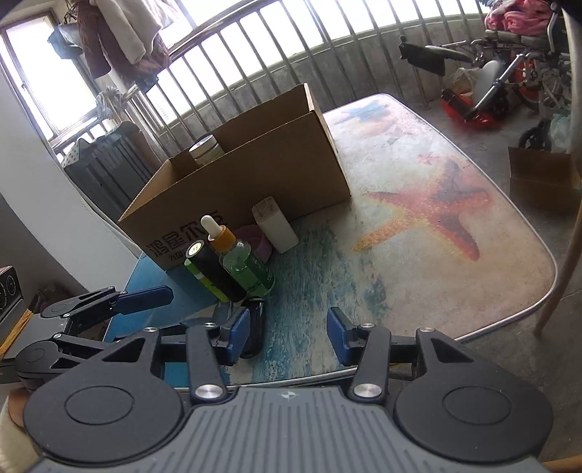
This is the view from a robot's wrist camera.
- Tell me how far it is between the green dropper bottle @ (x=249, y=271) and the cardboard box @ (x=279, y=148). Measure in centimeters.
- 12.8 cm
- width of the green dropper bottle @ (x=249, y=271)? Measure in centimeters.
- 3.1 cm
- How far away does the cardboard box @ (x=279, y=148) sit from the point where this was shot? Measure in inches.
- 10.4 in
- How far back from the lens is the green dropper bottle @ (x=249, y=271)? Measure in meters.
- 0.243 m
